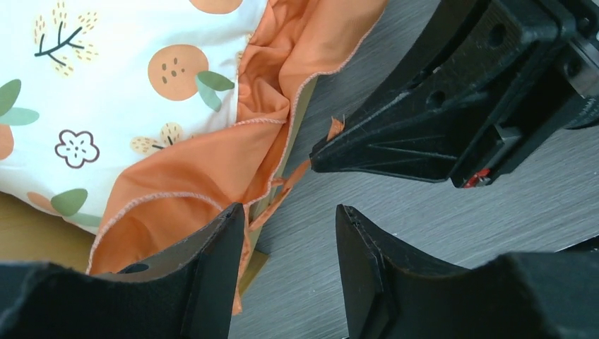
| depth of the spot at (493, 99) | 12 cm |
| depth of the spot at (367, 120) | 16 cm |
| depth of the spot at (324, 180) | 32 cm |
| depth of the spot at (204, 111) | 19 cm |
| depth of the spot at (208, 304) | 9 cm |
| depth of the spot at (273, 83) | 22 cm |
